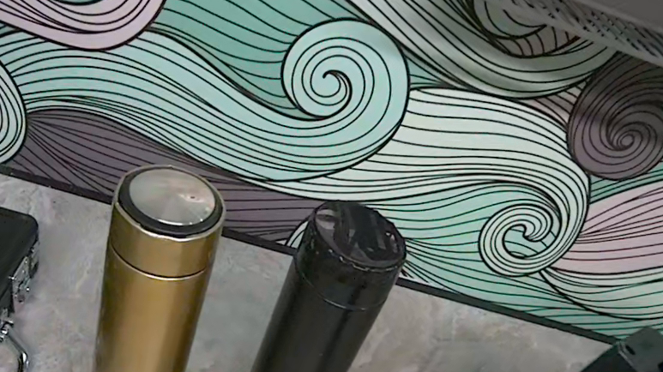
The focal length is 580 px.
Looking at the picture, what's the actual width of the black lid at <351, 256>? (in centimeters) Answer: Width-wise, the black lid at <351, 256> comes in at 5.8 cm.
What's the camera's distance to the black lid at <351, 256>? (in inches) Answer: Measured from the camera, the black lid at <351, 256> is 13.0 in away.
